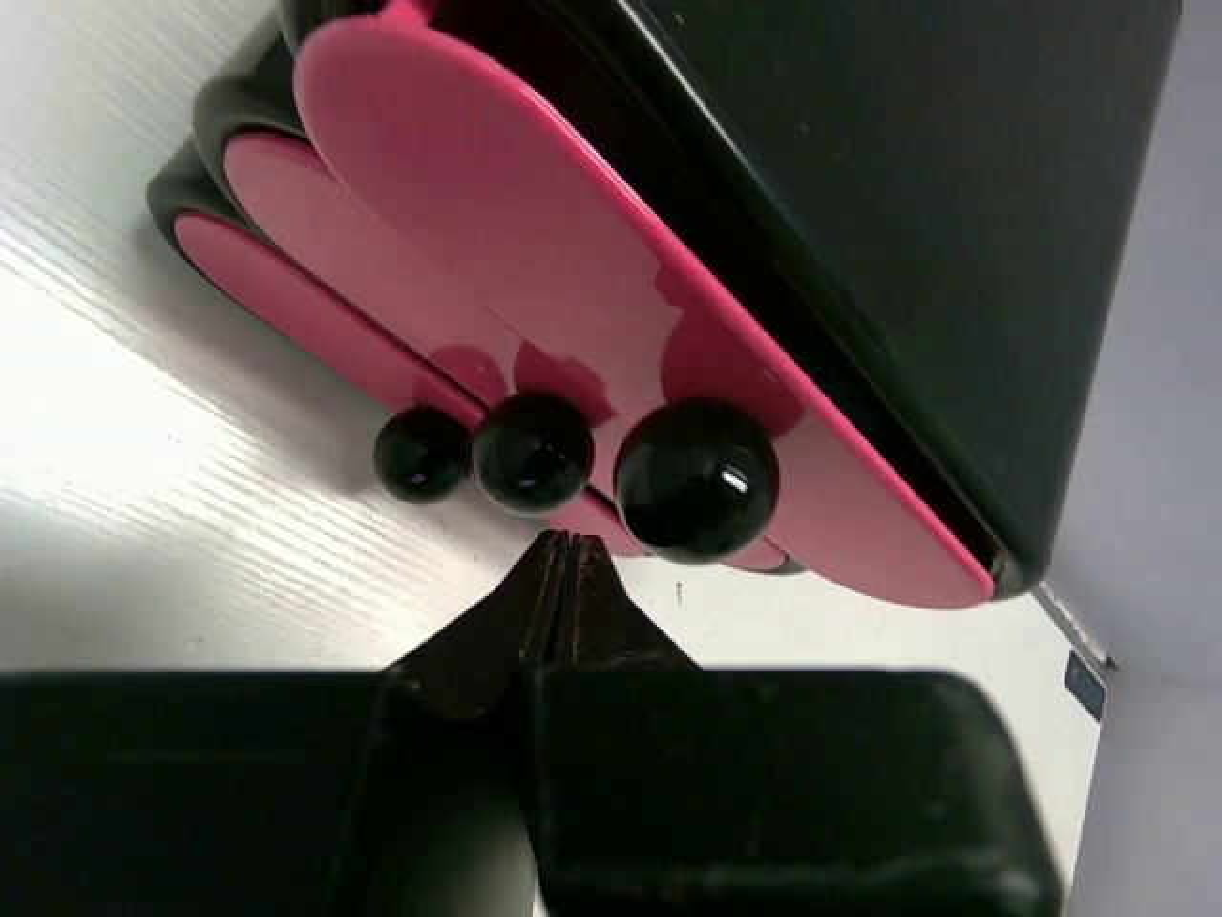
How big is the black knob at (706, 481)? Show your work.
Physical size: about 2.9 cm
Endpoints: (615, 481), (778, 481)
Apparent size = 778 - 615 = 163 px
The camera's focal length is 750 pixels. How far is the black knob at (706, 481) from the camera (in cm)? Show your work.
Depth = focal length * physical size / apparent size = 750 * 2.9 / 163 = 13.3 cm
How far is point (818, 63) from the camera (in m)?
0.111
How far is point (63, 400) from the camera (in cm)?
20.3
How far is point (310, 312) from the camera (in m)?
0.200
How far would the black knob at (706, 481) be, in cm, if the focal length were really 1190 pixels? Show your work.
Depth = focal length * physical size / apparent size = 1190 * 2.9 / 163 = 21.2 cm
